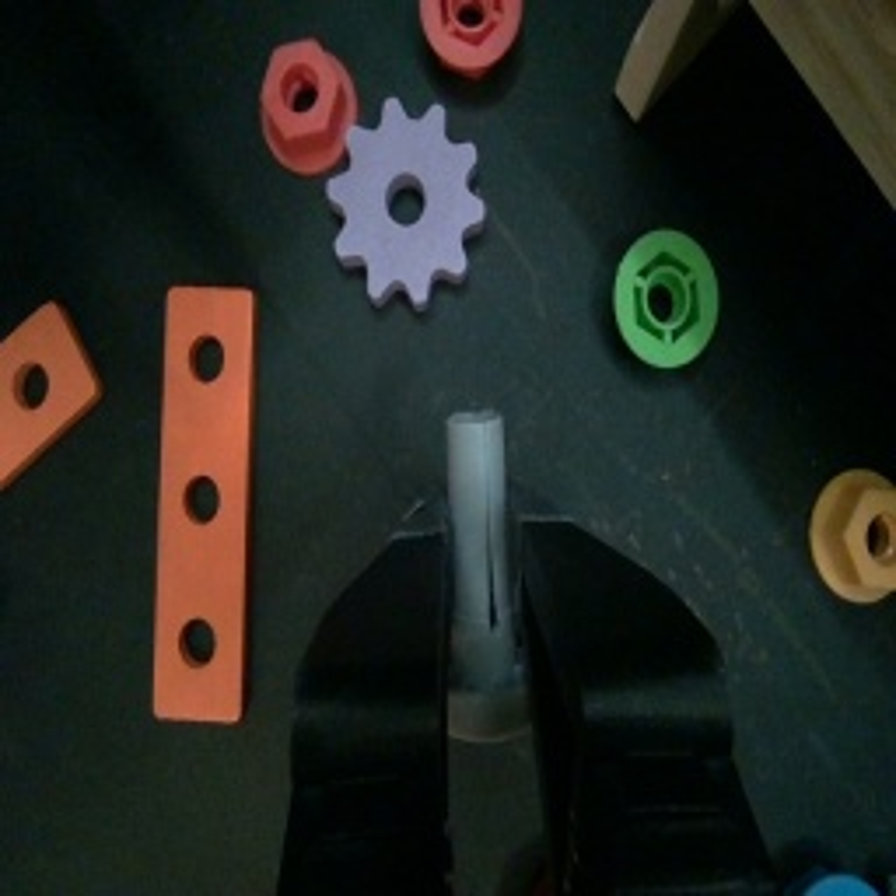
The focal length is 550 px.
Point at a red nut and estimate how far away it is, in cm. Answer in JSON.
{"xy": [309, 99], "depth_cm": 20.7}
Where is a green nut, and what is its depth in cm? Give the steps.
Location: (666, 295)
Edge pixels: (614, 299), (719, 299)
Size in pixels = 719 - 614 = 105 px
Real size ≈ 3.5 cm
Depth = focal length · real size / size in pixels = 550 · 3.5 / 105 = 18.3 cm
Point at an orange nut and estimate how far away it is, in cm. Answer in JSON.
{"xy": [859, 526], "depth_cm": 18.1}
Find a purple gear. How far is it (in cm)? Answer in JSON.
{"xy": [414, 204], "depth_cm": 20.5}
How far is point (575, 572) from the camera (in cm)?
9.5
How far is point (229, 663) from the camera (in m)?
0.192
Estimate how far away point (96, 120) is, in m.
0.214
